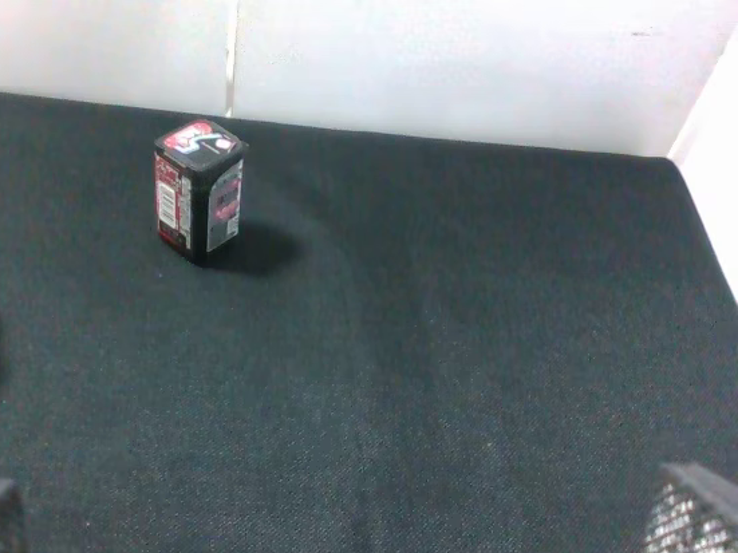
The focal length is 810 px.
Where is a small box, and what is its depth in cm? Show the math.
Location: (198, 188)
Edge pixels: (190, 259), (202, 119)
Apparent size = sqrt((202 - 190)^2 + (259 - 119)^2) = 141 px
Actual size: about 8.8 cm
Distance from the camera = focal length * actual size / apparent size = 810 * 8.8 / 141 = 50.6 cm
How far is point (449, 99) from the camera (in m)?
0.66
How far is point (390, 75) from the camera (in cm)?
63.9
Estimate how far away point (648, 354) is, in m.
0.53
